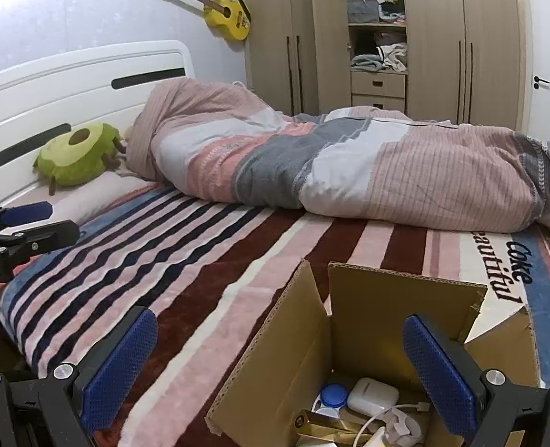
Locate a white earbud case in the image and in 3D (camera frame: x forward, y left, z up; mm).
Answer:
(372, 396), at (262, -104, -185)

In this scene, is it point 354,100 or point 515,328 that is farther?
point 354,100

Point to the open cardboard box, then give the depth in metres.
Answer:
[402,298], 0.215 metres

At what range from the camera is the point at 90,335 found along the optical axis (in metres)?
0.392

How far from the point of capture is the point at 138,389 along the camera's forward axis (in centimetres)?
31.2

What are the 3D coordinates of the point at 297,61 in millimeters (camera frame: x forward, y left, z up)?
(2018, -175, 1257)

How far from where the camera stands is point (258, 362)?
0.177m

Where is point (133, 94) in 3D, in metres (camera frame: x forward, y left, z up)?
(1.278, 0.730, 0.666)

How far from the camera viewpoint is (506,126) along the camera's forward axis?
1.477 metres

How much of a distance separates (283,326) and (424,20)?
2131 millimetres

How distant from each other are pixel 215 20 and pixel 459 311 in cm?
224.4

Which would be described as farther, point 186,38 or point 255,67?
point 255,67

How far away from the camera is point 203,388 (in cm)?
31.7

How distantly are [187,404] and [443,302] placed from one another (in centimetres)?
30.3

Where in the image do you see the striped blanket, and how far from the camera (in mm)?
(202, 265), 533 mm

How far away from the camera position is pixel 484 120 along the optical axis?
1.545 meters

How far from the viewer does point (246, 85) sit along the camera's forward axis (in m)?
2.303

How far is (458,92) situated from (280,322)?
2.076m

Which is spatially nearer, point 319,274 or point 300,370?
point 300,370

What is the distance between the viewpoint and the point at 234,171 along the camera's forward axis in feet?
2.383
